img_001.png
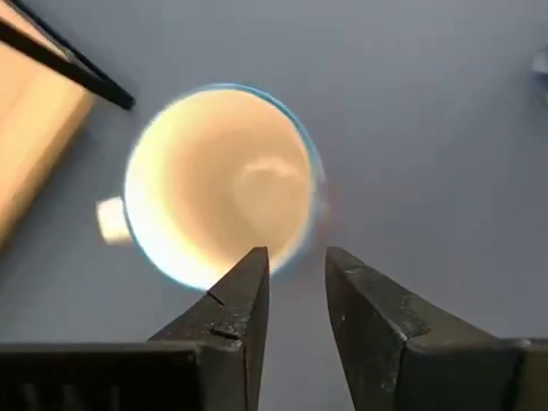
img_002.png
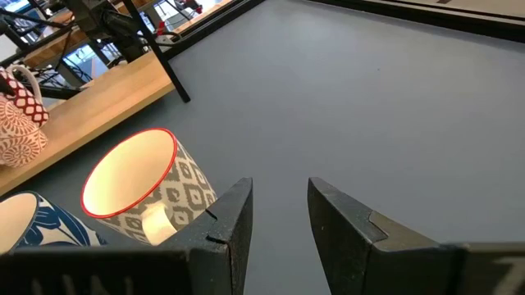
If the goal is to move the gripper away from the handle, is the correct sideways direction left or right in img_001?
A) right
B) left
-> A
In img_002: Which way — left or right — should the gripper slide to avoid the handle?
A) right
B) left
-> A
